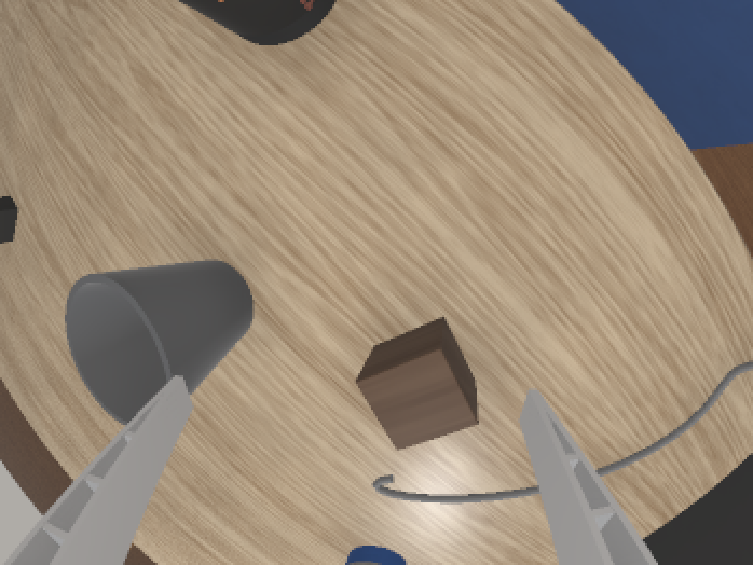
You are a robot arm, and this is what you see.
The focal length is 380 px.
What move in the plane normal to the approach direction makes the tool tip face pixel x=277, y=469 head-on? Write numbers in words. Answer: Two inches to the left / five inches down.
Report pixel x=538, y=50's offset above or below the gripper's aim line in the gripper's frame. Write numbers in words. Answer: Four inches up.
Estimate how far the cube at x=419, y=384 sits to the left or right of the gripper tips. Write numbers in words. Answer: One inch to the right.
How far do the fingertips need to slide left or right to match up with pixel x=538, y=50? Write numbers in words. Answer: Three inches to the right.
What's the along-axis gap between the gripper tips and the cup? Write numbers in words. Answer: One inch.
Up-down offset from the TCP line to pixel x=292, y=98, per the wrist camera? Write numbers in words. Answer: Three inches up.
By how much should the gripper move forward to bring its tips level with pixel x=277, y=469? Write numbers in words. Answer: Three inches.
